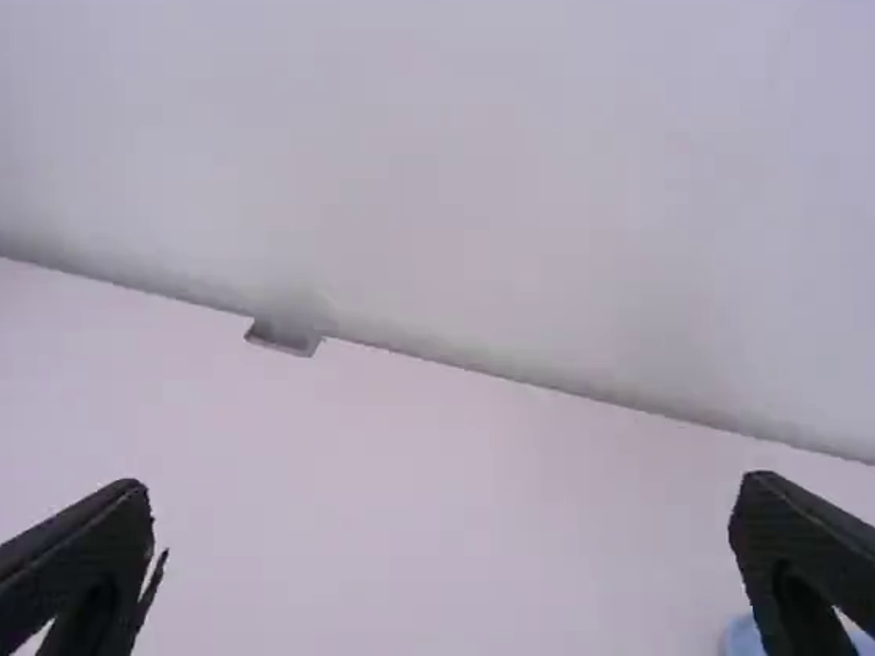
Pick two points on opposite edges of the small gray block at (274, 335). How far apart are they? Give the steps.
Real size ≈ 6.5 cm
Endpoints: (250, 328), (316, 347)
Apparent size = sqrt((316 - 250)^2 + (347 - 328)^2) = 69 px
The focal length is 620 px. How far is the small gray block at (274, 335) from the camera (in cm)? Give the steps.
Distance from the camera = focal length * real size / apparent size = 620 * 6.5 / 69 = 58.4 cm
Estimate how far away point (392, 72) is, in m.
0.428
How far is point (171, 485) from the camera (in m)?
0.422
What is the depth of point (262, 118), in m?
0.473
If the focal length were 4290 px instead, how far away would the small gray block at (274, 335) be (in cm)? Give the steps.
Distance from the camera = focal length * real size / apparent size = 4290 * 6.5 / 69 = 404.1 cm
